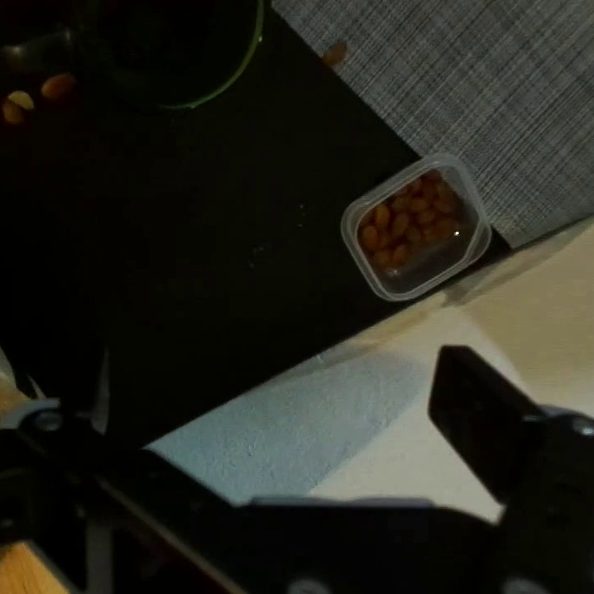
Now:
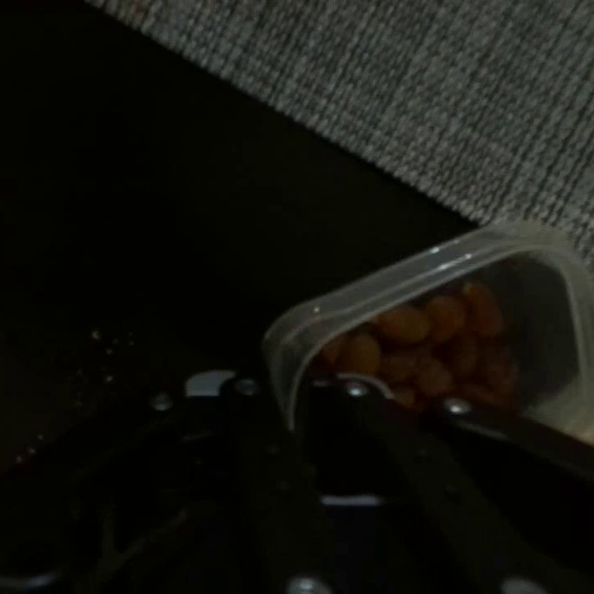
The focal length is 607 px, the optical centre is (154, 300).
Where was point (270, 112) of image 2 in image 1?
[394, 132]
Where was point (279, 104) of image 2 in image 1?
[399, 130]
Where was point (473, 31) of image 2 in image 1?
[477, 117]
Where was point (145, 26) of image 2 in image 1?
[360, 92]
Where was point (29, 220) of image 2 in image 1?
[293, 154]
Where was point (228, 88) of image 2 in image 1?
[382, 120]
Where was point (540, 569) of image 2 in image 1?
on the gripper
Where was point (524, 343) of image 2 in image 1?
[464, 244]
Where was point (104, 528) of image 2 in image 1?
on the gripper
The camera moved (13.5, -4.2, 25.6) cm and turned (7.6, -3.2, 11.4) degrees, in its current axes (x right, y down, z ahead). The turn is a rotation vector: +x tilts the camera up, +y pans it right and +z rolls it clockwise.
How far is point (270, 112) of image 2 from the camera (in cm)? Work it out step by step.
Same point in image 1: (394, 132)
Lens distortion: small
Corrected for the turn = (394, 132) rotated by (-7.6, 3.2, -11.4) degrees = (395, 166)
Disparity in x = 395 - 270 = 125 px
Pixels from centre = 395 - 154 = 241 px
Depth = (focal length * move right - pixels from centre * move ahead) / disparity = (607 * 13.5 - 241 * 25.6) / 125 = (8194.5 - 6169.6) / 125 = 2024.9 / 125 = 16.2 cm
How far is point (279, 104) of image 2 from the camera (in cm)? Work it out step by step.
Same point in image 1: (399, 130)
Lens distortion: small
Corrected for the turn = (399, 130) rotated by (-7.6, 3.2, -11.4) degrees = (400, 164)
Disparity in x = 400 - 279 = 121 px
Pixels from centre = 400 - 154 = 246 px
Depth = (focal length * move right - pixels from centre * move ahead) / disparity = (607 * 13.5 - 246 * 25.6) / 121 = (8194.5 - 6297.6) / 121 = 1896.9 / 121 = 15.7 cm
